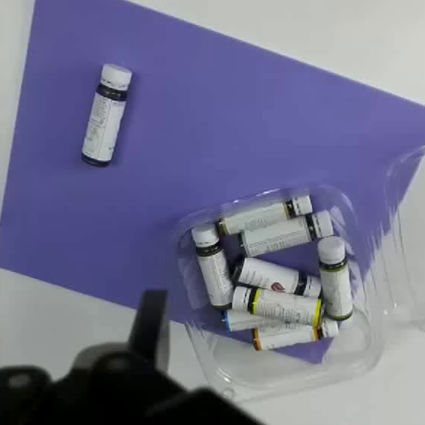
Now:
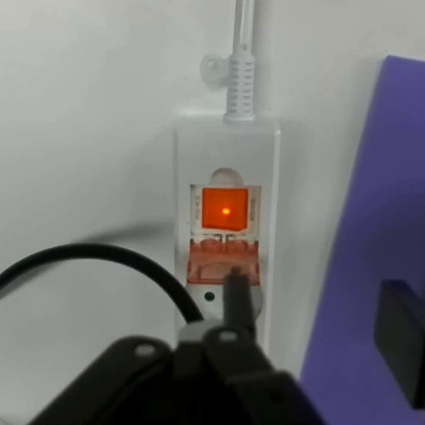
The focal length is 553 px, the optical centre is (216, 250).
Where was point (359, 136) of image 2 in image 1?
[29, 25]
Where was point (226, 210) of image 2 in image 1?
out of view
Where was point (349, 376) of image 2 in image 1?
[36, 199]
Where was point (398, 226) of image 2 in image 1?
[59, 94]
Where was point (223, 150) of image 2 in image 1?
out of view
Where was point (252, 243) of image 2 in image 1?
out of view
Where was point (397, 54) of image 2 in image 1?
out of view
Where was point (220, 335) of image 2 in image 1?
on the gripper
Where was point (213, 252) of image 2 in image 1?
out of view
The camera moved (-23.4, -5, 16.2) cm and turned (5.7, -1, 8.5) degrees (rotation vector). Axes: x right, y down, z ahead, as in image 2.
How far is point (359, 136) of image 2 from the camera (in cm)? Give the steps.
In image 1: (29, 25)
Lens distortion: small
Without the rotation = (29, 25) rotated by (-5.7, 1, -8.5) degrees = (19, 116)
Parallax in x = 19 - 359 = -340 px
Pixels from centre = 19 - 216 = -197 px
Depth = (focal length * move right - pixels from centre * move ahead) / parallax = (553 * (-23.4) - (-197) * 16.2) / (-340) = (-12940.2 - (-3191.4)) / (-340) = -9748.8 / (-340) = 28.7 cm
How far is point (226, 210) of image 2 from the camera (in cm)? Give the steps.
In image 1: out of view, so can't triangulate
Depth ≈ 26.2 cm
